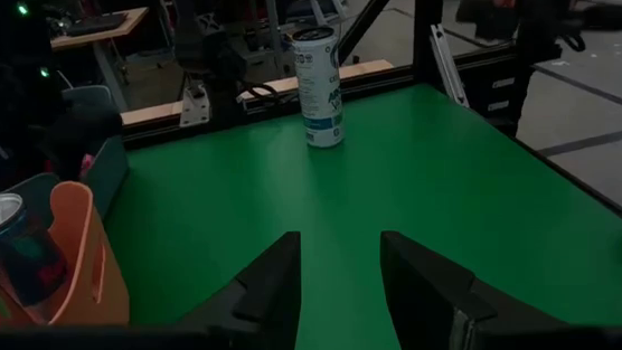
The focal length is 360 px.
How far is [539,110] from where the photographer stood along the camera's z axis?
87.40 inches

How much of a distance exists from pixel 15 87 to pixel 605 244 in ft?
1.87

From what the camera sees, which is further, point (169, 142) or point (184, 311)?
point (169, 142)

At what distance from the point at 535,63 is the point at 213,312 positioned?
0.80m

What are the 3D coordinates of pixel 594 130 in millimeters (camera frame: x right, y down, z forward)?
(1529, -241, 1976)

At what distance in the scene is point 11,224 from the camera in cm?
24.0

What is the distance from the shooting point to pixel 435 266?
0.260ft

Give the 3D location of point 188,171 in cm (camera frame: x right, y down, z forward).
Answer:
(-17.5, -0.5, 51.3)

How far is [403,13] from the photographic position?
12.546 feet

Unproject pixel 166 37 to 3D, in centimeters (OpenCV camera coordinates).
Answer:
(-140.9, -133.5, 351.1)

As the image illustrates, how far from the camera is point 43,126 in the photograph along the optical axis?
359mm

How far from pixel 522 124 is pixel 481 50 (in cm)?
165.7

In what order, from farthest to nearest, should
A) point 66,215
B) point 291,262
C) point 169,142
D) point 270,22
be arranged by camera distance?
point 270,22 → point 169,142 → point 66,215 → point 291,262

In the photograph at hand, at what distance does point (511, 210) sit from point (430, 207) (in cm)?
8.1

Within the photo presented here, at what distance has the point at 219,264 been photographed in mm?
362

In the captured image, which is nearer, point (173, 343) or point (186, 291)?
point (173, 343)

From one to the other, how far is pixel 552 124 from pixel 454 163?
2.02 metres

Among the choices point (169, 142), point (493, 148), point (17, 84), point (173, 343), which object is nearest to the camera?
point (173, 343)

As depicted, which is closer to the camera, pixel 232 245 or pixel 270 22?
pixel 232 245

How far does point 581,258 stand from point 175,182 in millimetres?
465

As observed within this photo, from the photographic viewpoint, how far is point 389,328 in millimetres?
285

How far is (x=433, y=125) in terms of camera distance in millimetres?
536

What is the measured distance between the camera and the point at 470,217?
14.80 inches
